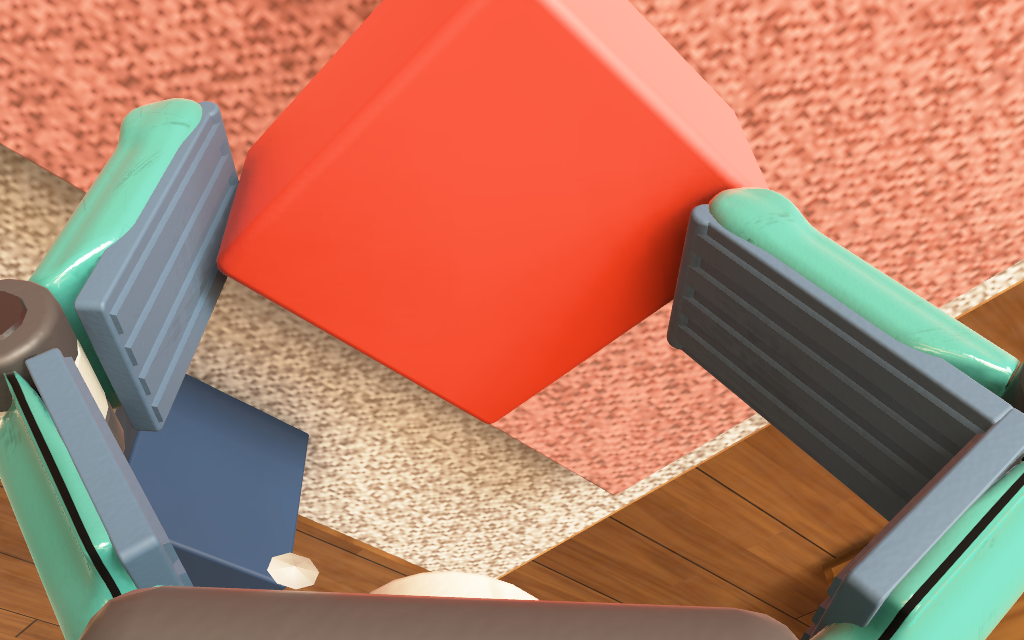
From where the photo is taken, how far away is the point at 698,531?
1998 mm

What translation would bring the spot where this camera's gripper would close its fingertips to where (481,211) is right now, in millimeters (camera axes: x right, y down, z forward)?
(-4, 6, -19)

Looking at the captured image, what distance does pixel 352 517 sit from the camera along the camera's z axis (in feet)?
1.769

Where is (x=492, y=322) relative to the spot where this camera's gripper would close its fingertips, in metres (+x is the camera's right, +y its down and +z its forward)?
(-0.003, 0.021, -0.005)

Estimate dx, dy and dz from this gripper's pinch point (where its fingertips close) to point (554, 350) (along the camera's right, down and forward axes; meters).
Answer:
(0.006, 0.025, 0.000)

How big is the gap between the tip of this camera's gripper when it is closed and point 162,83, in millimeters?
205

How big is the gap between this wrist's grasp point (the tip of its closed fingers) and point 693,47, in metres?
0.185

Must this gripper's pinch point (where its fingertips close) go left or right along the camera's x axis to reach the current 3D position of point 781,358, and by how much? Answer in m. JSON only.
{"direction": "right", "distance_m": 0.034}

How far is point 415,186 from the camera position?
0.112 meters

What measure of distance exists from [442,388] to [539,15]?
64 mm

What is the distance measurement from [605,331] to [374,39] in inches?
2.11

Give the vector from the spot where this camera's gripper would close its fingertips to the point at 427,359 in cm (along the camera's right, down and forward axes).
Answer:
(-1.3, 2.7, 0.0)

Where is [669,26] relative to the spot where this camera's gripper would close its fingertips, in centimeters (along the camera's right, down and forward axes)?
(5.2, -7.7, 15.4)

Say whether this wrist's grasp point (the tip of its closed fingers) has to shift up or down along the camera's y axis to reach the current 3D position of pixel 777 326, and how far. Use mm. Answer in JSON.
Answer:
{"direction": "down", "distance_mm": 21}

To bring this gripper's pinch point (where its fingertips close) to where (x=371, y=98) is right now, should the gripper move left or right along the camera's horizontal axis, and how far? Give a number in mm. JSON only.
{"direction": "left", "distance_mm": 17}

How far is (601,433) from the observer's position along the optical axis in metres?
0.439

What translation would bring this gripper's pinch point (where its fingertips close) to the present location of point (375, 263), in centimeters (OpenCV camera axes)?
(-1.9, 1.3, -1.4)

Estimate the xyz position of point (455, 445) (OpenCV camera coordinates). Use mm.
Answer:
(-32, 71, 495)

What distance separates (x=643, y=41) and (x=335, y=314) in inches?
2.27

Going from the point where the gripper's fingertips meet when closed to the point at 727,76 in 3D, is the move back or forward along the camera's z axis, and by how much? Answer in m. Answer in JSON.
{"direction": "forward", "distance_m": 0.168}
